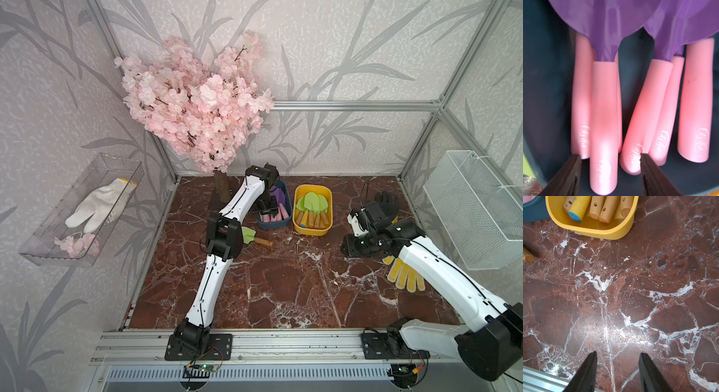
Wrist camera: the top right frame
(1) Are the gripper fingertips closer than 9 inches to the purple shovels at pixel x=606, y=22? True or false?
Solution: true
